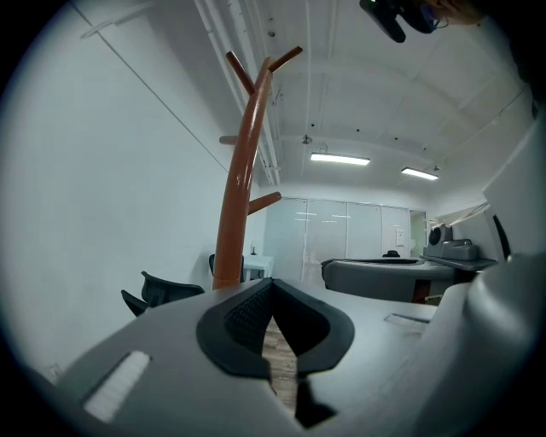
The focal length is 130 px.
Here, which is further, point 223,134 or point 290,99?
point 290,99

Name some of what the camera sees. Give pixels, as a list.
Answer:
- floor (278, 357)

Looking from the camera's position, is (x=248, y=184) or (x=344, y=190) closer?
(x=248, y=184)

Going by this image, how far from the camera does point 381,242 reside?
9.046 ft

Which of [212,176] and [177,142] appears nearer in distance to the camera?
[177,142]

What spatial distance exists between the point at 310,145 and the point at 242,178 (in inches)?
124.89

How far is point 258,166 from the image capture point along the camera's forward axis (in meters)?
3.148

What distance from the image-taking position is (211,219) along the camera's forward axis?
1466 millimetres

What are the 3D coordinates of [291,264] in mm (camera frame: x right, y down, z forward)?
(459, 1201, 3053)

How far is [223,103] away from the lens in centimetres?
132.3

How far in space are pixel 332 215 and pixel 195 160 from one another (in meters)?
3.080

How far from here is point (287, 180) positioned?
343.5cm

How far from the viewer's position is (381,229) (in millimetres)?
2818

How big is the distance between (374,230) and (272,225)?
2.735m

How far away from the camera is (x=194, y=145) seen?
102.5 cm

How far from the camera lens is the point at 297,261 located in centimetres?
304.1

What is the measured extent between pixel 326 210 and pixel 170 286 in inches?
130.20

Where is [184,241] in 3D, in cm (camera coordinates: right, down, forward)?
(-82.5, 24.5, 105.2)
